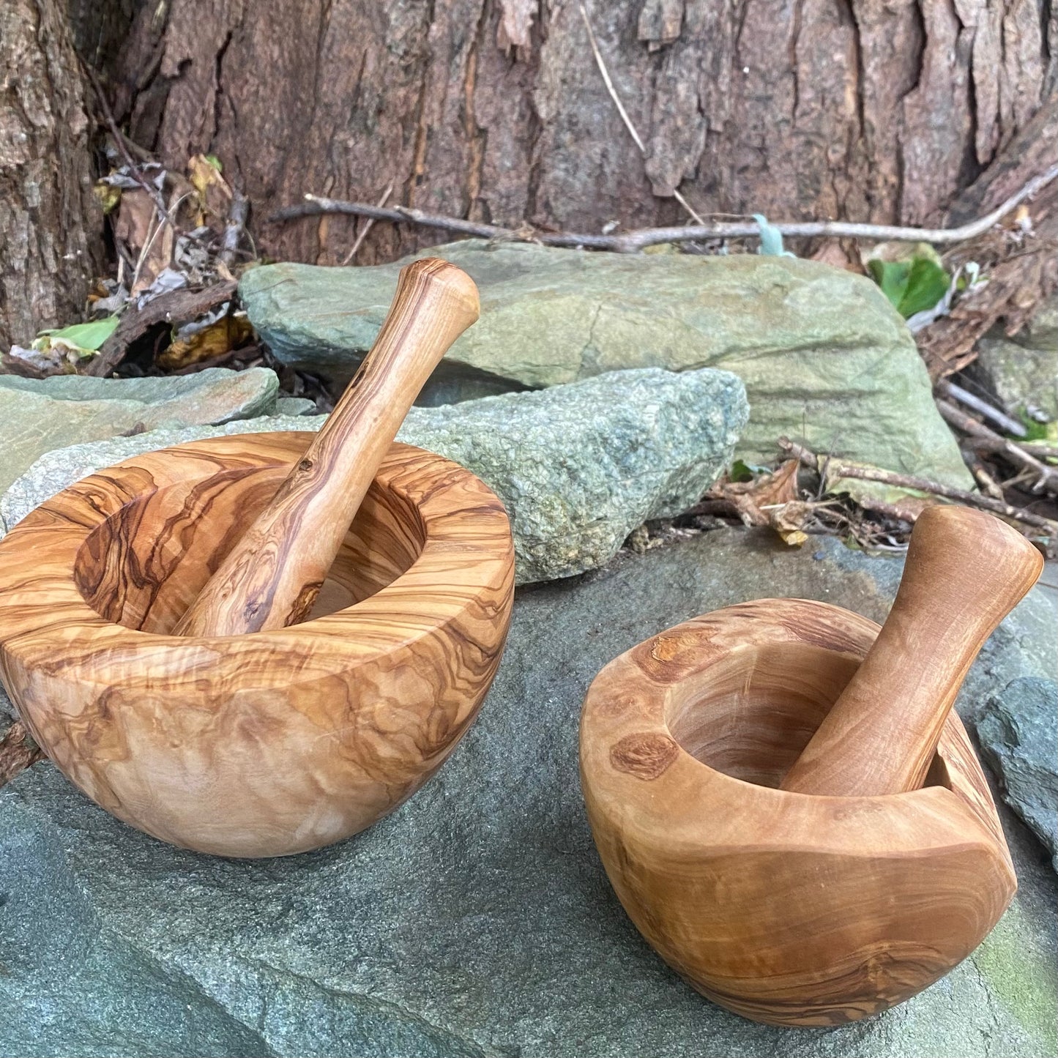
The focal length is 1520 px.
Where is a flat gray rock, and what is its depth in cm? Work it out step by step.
Pixel: (652, 320)
Edges: (244, 282), (927, 378)
Span in the image = √((927 - 244)² + (378 - 282)²) = 690 px
Real span ≈ 30.7 cm
Distance from the camera = focal length · real span / span in the image = 1520 · 30.7 / 690 = 67.6 cm
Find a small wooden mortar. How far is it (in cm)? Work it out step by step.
Pixel: (818, 848)
Edges: (695, 987), (974, 513)
Span in the image = √((974 - 695)² + (987 - 513)²) = 550 px
Real span ≈ 15.0 cm
Distance from the camera = focal length · real span / span in the image = 1520 · 15.0 / 550 = 41.5 cm
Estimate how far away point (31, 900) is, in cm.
48.1
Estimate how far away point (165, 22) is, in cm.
76.3
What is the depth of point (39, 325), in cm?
76.0
